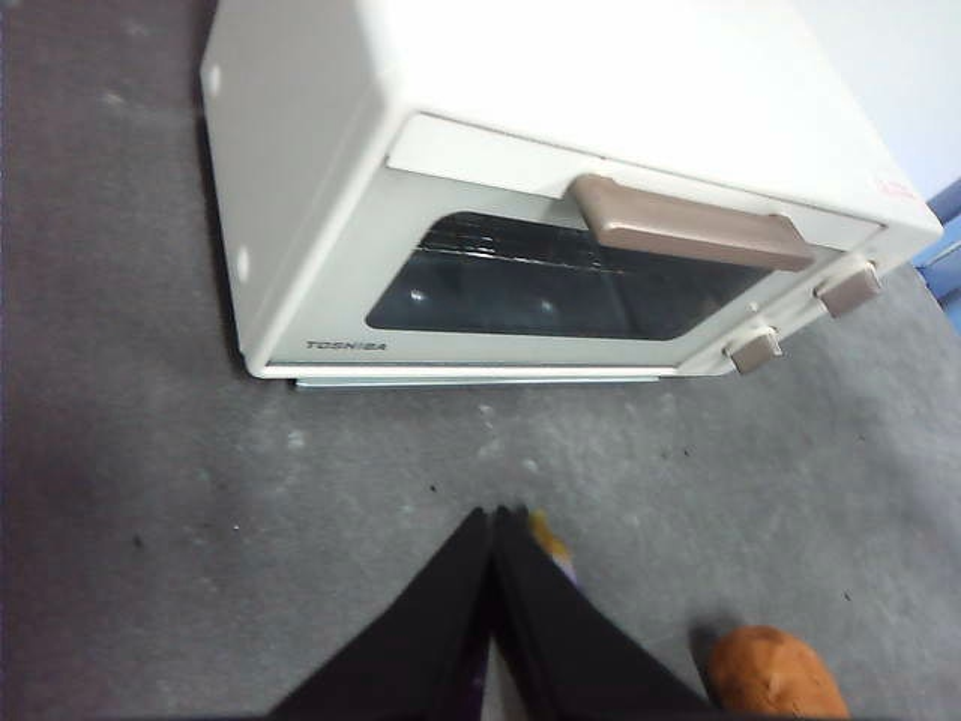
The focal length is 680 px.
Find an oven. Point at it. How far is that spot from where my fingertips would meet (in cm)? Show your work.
Where the fingertips would meet: at (497, 525), depth ≈ 12.3 cm
Oven: at (556, 197), depth ≈ 26.6 cm
Ahead = object depth - fingertip depth = 26.6 - 12.3 = 14.3 cm
Right of the fingertips ≈ 2.4 cm
Down from the fingertips ≈ -9.4 cm
Straight-line distance = sqrt(ahead^2 + right^2 + down^2) = sqrt(14.3^2 + 2.4^2 + (-9.4)^2) = 17.3 cm
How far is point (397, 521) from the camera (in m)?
0.358
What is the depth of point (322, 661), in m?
0.305
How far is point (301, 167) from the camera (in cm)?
26.5
